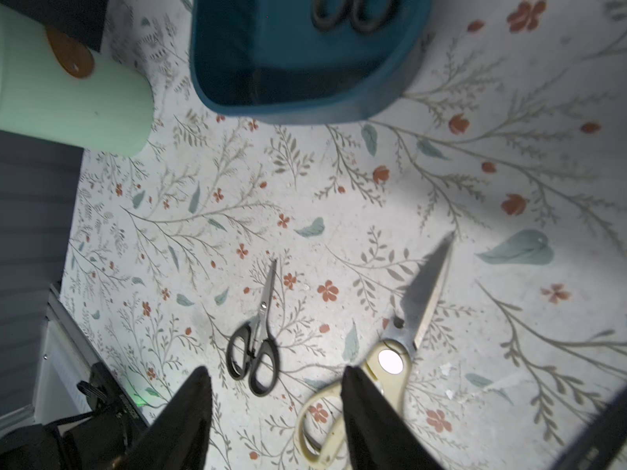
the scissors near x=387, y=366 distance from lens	180 millimetres
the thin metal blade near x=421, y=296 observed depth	174 millimetres
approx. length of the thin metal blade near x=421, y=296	77 millimetres
